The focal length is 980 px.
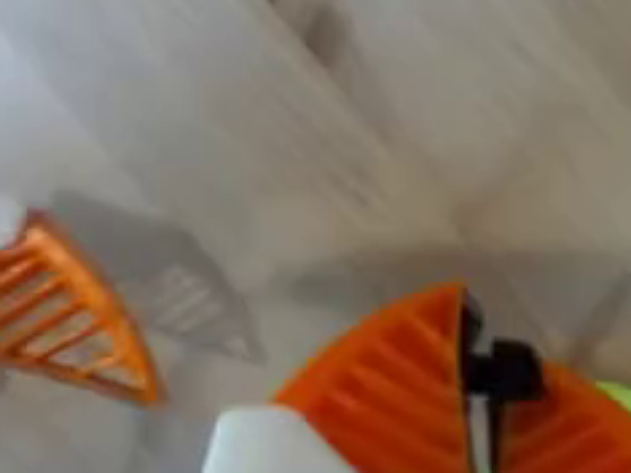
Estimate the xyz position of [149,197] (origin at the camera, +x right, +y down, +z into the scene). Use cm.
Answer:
(-6.6, -1.5, 41.6)

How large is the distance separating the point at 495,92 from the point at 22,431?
23.8 centimetres

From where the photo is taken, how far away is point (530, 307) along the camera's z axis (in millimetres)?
408

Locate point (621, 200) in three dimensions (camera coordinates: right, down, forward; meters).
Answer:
(0.130, -0.016, 0.407)

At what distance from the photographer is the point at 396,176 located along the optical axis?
41.2cm

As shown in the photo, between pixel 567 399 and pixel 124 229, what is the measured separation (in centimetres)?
27.9

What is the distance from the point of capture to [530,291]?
0.408 meters

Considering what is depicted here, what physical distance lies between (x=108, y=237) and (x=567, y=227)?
0.189 metres

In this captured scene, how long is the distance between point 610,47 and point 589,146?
4.3cm

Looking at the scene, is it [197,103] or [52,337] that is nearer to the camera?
[52,337]

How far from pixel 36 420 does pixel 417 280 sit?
0.165 meters

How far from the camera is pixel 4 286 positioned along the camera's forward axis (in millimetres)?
258

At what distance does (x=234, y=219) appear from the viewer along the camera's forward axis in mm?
415

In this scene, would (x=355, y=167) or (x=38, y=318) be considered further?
(x=355, y=167)

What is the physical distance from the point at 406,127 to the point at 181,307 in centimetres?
11.9

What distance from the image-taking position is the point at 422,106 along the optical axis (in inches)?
16.23

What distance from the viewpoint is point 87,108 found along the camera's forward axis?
41.8cm

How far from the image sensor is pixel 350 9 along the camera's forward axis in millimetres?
415

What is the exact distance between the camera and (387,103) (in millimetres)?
413

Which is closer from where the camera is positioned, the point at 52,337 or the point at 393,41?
the point at 52,337

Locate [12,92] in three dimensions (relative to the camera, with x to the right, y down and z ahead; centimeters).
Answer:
(-11.9, -5.7, 42.0)
